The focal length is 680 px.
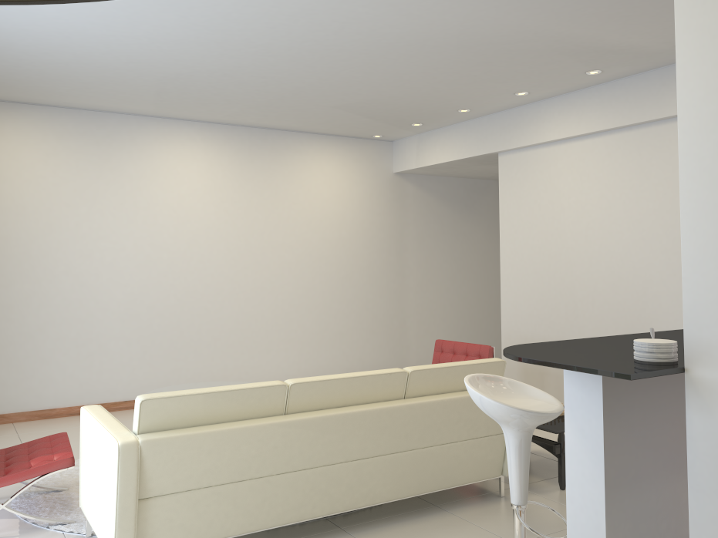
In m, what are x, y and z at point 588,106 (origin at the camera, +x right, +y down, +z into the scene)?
(2.16, -1.53, 6.40)

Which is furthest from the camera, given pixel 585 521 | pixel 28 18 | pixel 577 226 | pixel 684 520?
pixel 577 226

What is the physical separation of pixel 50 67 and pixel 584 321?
17.4 ft

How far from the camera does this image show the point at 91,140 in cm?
712

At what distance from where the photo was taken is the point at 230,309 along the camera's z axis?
7957 mm

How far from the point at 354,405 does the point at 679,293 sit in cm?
332

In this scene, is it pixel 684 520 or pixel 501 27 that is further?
pixel 501 27

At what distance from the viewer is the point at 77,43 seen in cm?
496

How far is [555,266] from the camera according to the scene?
22.6 ft

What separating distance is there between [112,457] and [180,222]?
468cm

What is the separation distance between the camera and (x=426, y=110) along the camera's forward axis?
732 centimetres

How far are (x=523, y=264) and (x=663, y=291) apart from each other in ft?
5.41

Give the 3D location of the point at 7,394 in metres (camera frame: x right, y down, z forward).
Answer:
(-3.46, 1.23, 6.75)

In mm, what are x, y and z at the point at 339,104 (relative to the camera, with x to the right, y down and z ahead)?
(-200, -1706, 6991)

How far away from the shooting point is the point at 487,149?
299 inches

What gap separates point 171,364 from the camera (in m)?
7.60

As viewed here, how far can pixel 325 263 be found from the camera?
8.62 metres

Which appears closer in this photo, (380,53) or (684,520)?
(684,520)

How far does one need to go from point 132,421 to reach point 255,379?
1689 millimetres

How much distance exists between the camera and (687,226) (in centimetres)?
220

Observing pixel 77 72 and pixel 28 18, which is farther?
pixel 77 72

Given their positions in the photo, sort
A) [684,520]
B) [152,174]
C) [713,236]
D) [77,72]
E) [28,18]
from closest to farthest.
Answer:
[713,236]
[684,520]
[28,18]
[77,72]
[152,174]

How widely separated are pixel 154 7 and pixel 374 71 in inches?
82.1
